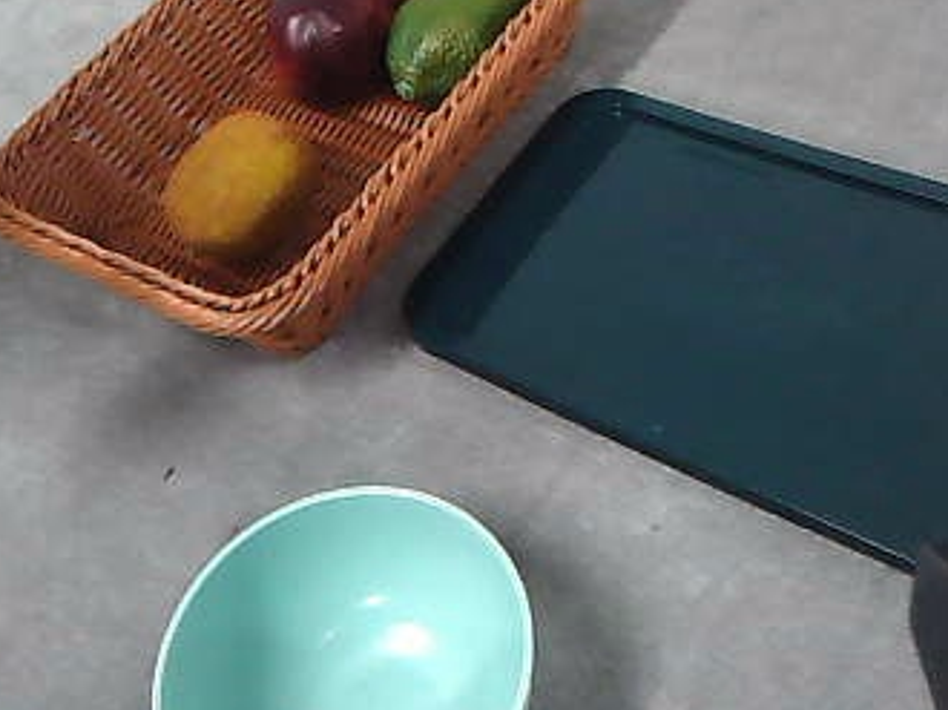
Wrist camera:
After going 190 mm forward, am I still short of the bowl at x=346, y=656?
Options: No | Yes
Yes
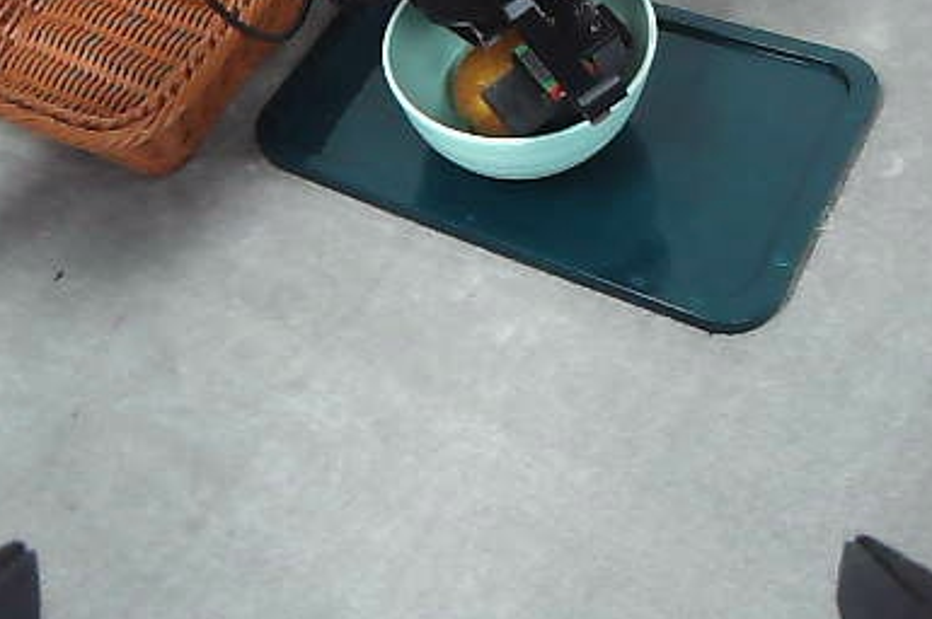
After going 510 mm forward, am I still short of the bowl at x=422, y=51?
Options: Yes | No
No
